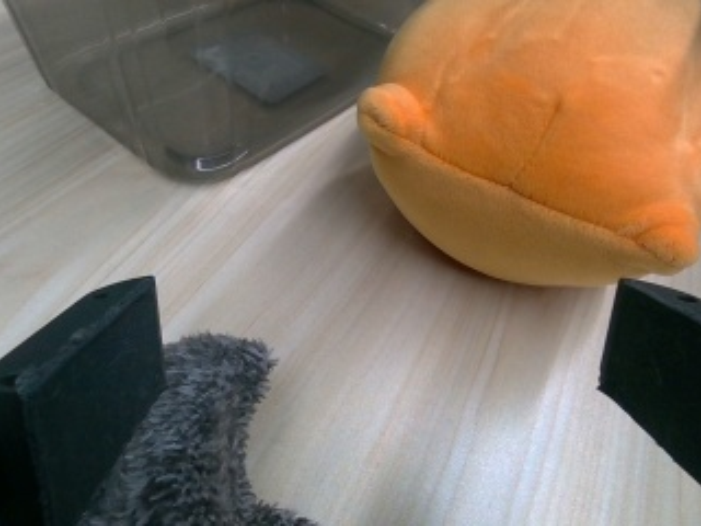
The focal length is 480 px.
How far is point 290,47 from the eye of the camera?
19.2 centimetres

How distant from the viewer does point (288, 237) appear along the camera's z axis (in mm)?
199

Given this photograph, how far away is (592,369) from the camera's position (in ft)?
0.591

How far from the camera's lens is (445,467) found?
0.493ft

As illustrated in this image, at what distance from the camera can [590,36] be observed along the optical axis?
0.135 m

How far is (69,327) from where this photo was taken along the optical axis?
7.1cm

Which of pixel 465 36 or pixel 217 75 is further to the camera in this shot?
pixel 217 75

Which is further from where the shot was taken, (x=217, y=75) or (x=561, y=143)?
(x=217, y=75)

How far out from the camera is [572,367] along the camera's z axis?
180 mm

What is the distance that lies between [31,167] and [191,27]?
10.6cm

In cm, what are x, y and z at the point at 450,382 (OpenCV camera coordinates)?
(3.5, 4.2, 16.9)

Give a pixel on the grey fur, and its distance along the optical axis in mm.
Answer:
(193, 437), 103 mm

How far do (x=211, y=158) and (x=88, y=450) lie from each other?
155 mm

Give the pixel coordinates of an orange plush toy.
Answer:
(553, 132)

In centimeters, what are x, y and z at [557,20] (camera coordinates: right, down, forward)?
(6.0, -7.0, 13.8)

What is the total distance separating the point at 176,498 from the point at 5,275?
0.406 ft

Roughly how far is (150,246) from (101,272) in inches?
0.80

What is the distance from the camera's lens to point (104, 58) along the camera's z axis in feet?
0.588

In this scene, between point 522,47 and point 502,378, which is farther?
point 502,378

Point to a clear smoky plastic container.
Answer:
(204,75)
